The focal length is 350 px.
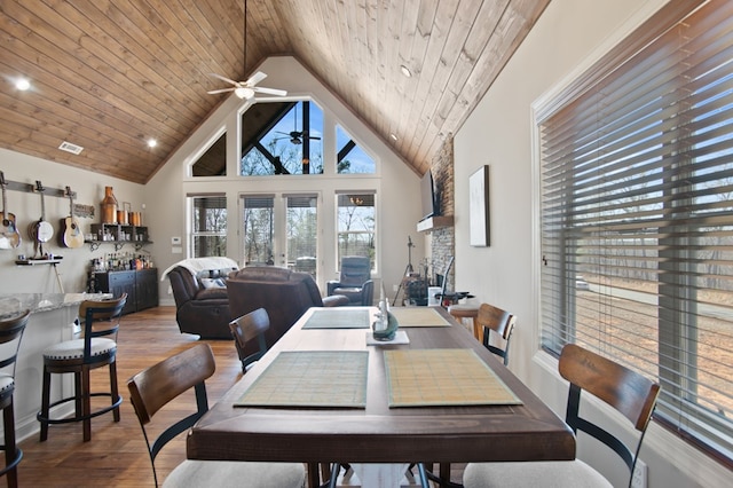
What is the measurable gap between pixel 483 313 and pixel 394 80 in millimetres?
3083

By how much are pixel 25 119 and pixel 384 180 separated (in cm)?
546

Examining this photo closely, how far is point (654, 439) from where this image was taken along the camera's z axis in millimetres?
1193

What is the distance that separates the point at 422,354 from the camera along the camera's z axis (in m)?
1.32

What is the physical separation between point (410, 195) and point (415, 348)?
5.89m

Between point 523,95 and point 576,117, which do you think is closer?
point 576,117

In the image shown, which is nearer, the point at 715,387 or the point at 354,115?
the point at 715,387

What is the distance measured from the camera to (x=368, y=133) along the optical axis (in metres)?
7.17

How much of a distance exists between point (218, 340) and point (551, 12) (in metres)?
4.67

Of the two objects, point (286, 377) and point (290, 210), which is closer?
point (286, 377)

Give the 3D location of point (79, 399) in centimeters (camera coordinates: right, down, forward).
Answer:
(-183, 99, 225)

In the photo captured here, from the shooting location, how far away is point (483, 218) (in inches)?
118

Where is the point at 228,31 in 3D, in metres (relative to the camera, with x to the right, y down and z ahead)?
(-2.21, -3.40, 5.63)

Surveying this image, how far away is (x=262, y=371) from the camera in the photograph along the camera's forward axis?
1.16m

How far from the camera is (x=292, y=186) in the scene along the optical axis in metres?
7.25

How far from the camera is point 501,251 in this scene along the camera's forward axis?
271 centimetres

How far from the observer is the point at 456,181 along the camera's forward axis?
4078 millimetres

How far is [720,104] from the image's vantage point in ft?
3.25

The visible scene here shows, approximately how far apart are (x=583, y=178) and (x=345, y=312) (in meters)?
1.46

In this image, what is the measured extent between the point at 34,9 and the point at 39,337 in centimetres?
362

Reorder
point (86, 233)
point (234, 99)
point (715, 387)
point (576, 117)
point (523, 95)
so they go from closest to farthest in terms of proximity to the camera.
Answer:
point (715, 387)
point (576, 117)
point (523, 95)
point (86, 233)
point (234, 99)

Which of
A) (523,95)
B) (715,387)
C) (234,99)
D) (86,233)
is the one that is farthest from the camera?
(234,99)

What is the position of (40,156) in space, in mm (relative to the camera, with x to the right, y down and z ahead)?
(-4880, -1312, 5270)
